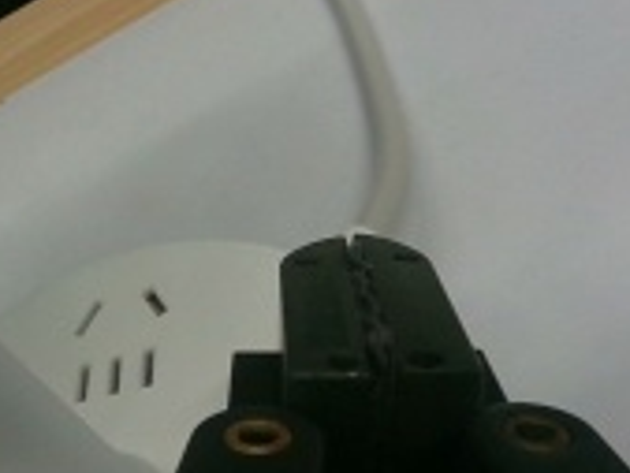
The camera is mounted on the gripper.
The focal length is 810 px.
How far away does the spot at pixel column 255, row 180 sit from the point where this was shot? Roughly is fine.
0.20 m.
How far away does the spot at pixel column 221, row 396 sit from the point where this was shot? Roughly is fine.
0.13 m.
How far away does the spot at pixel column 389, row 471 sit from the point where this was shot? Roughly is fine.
0.08 m.
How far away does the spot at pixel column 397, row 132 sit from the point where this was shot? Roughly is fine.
0.20 m.
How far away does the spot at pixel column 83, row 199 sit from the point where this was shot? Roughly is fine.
0.22 m.
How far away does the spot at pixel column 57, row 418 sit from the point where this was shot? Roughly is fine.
0.11 m.
